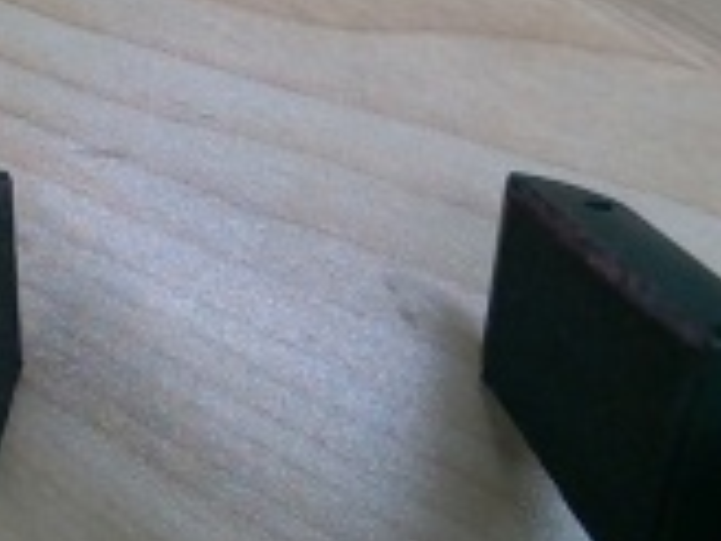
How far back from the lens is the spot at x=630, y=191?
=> The range from the camera to the spot at x=630, y=191 is 0.136m.
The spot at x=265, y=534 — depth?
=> In this image, the depth of the spot at x=265, y=534 is roughly 0.108m.
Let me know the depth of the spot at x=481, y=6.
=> Looking through the camera, the spot at x=481, y=6 is about 0.147m away.
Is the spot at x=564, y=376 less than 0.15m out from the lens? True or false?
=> true
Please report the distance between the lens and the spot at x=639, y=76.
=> The distance from the camera to the spot at x=639, y=76 is 0.145m.
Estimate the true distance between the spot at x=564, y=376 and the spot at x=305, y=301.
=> The 3D distance between the spot at x=564, y=376 and the spot at x=305, y=301 comes to 0.041m.
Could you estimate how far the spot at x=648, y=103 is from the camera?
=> Along the camera's viewing axis, the spot at x=648, y=103 is 0.143m out.
